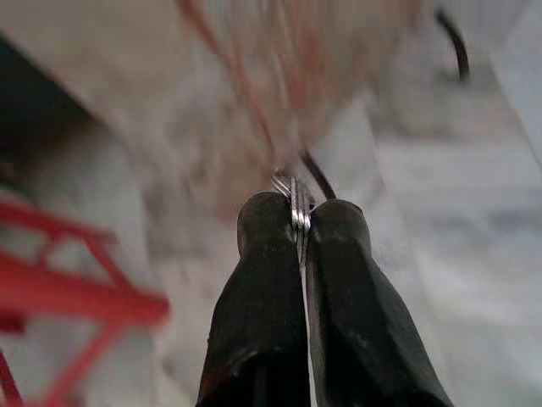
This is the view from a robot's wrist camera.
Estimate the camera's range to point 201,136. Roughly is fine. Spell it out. Four hundred thirty-two millimetres
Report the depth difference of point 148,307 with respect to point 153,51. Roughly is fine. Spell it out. Four hundred thirty-seven millimetres
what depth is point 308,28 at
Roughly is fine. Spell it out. Four hundred fifty-one millimetres
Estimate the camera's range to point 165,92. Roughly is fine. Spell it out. Three hundred sixty-seven millimetres
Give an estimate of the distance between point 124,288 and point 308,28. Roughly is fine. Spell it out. Six hundred eighteen millimetres
